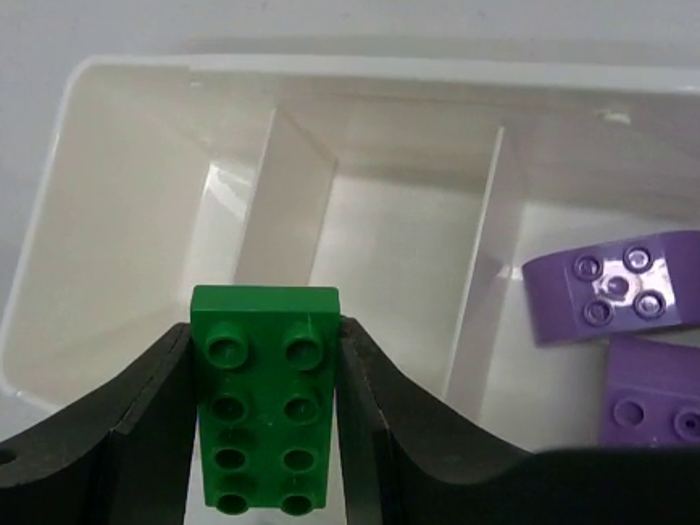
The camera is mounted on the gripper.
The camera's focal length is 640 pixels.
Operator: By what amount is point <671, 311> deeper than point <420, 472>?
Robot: about 15.4 centimeters
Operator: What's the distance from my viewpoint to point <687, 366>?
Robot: about 20.1 centimeters
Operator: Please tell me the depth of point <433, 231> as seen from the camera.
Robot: about 27.7 centimeters
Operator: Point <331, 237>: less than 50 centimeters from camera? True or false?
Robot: true
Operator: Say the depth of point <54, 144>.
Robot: about 25.2 centimeters
